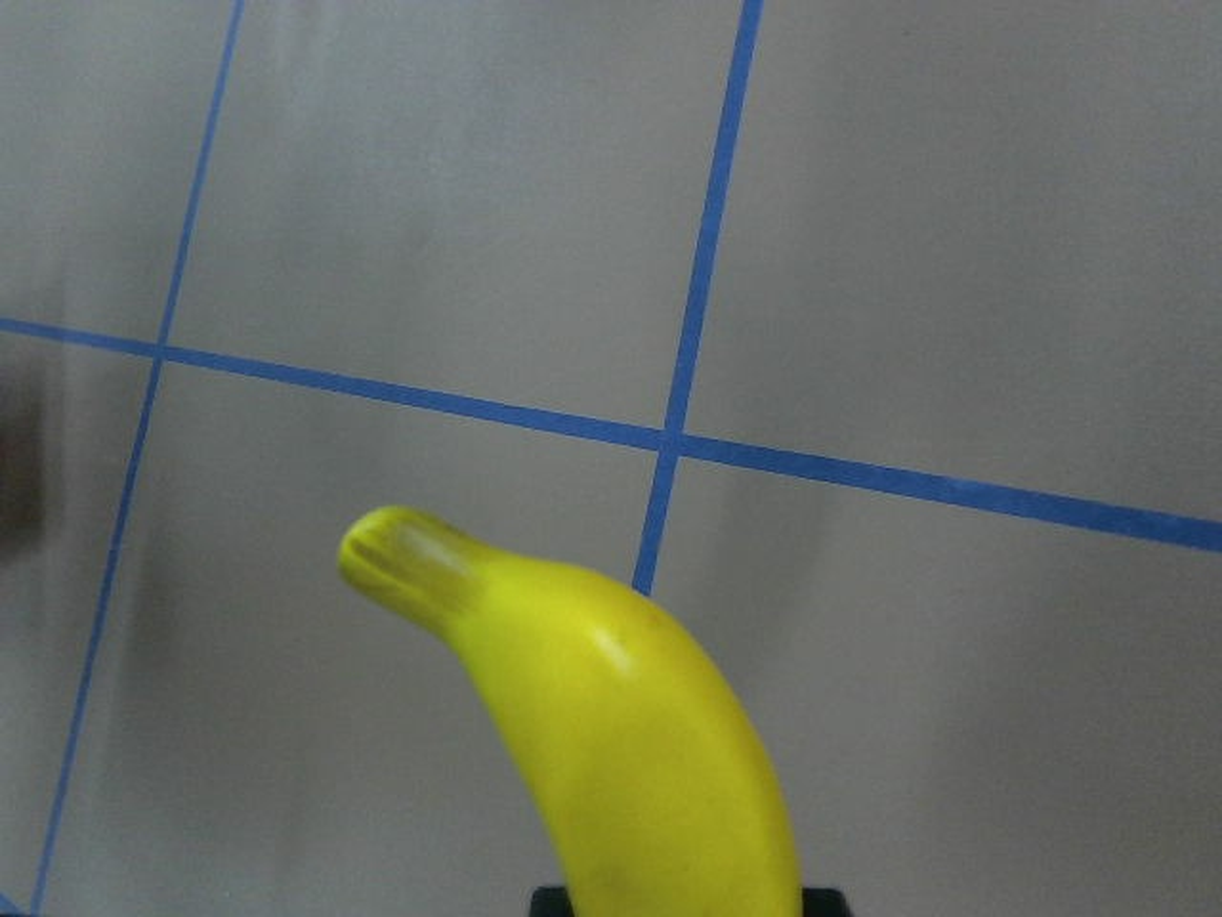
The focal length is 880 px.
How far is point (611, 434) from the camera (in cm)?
41.4
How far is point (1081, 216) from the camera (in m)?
0.325
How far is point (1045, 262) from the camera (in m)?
0.329
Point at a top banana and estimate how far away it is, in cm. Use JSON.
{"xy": [638, 753], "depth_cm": 13.1}
